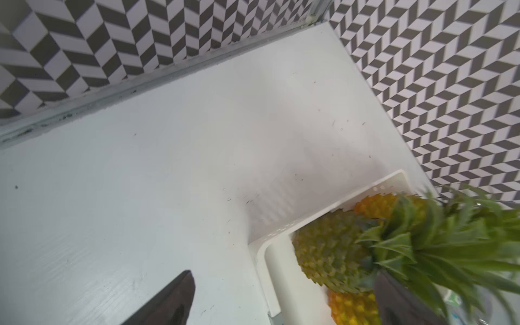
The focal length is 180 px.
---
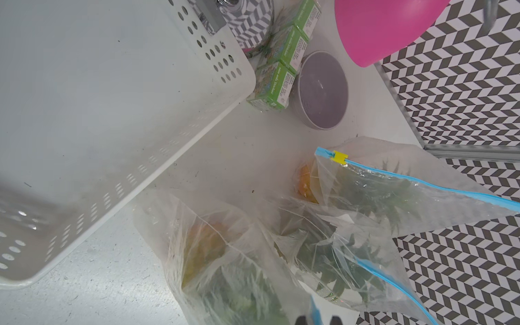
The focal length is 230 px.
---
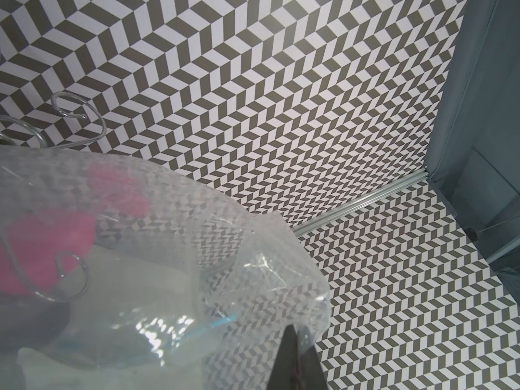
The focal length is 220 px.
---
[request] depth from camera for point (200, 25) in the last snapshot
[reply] 12.7 in
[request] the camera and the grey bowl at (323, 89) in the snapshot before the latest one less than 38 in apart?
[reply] Yes
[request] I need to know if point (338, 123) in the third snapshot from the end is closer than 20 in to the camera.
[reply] Yes
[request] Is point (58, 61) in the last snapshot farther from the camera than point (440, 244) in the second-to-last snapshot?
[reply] No
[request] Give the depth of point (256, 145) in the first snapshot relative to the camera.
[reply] 12.9 in
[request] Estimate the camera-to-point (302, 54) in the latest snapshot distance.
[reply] 14.4 in
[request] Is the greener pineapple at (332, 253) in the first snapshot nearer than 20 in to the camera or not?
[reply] Yes
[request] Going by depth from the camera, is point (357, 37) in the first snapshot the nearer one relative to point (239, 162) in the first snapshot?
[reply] No
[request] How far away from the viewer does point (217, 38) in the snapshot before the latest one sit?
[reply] 11.8 in
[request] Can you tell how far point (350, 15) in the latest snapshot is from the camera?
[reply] 13.3 in
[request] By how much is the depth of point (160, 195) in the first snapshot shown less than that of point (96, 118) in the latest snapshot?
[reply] 6.0 in
